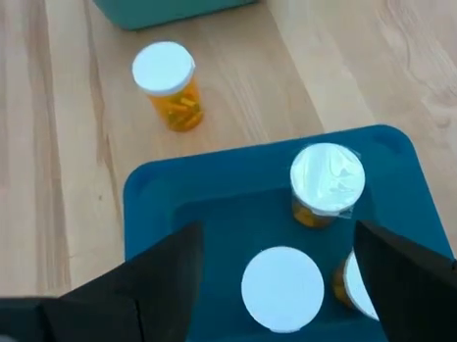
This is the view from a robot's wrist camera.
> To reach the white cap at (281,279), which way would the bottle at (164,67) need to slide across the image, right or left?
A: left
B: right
B
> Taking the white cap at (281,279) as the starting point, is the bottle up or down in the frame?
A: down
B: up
B
